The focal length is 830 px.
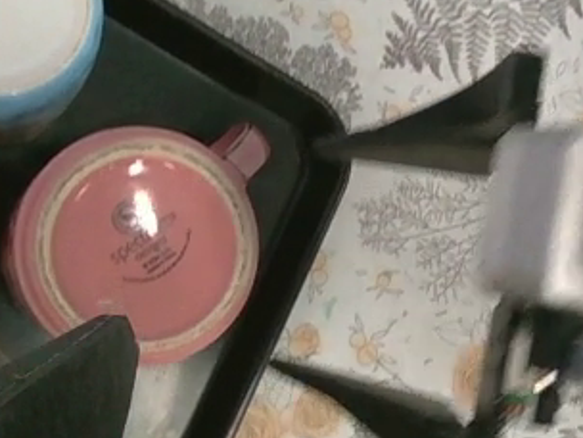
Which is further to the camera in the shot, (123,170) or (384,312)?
(384,312)

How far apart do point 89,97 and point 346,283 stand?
0.538ft

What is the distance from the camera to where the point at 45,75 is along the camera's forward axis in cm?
31.6

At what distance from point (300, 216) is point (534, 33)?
201 mm

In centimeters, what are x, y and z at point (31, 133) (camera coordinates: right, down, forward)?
(-11.4, -3.8, 38.4)

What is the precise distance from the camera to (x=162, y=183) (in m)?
0.302

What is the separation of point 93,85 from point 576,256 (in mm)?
289

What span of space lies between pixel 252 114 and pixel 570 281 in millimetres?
281

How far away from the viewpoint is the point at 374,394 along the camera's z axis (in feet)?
0.939

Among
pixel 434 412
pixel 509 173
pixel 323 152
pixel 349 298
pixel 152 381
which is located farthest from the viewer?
pixel 349 298

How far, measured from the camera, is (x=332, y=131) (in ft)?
1.423

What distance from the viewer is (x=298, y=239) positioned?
0.429 metres

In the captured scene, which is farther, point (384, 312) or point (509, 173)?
point (384, 312)

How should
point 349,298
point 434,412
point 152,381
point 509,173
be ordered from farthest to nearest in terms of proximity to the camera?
point 349,298 > point 152,381 > point 434,412 > point 509,173

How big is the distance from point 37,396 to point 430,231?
1.251 feet

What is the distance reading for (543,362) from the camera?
0.182m

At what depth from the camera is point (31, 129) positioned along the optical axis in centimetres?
36.6

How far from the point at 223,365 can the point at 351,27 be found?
197 millimetres

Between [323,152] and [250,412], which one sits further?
[250,412]

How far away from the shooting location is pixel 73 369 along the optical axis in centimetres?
12.4

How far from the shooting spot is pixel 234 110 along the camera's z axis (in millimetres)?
434

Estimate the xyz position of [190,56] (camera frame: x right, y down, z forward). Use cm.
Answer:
(-4.9, -8.1, 42.2)

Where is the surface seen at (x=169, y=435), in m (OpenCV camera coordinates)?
(-0.059, 0.106, 0.417)
